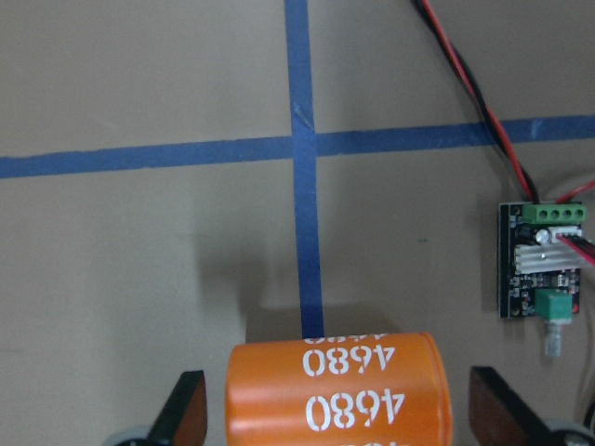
**Question:** Tell me how far it is between point (x=447, y=112) and the small circuit board at (x=544, y=269). (Unit: mm)
**Answer:** about 78 mm

**Question:** Estimate how far from the lens the small circuit board at (x=544, y=269) is. (Unit: mm)
**Answer:** about 179 mm

**Question:** How far does point (x=279, y=240) lie from the point of view of this shot? (Unit: mm)
**Answer:** about 195 mm

**Question:** How much distance separates the camera from point (x=71, y=277)? (Unit: mm)
**Answer:** about 201 mm

**Question:** How much is the distance from point (x=71, y=277) to point (x=279, y=240)? (Unit: mm)
**Answer:** about 99 mm

**Question:** Depth of point (x=447, y=112) from the viewer? (Unit: mm)
**Answer:** about 188 mm

**Question:** How far is point (x=49, y=45) from point (x=86, y=257)? (Unit: mm)
**Answer:** about 97 mm

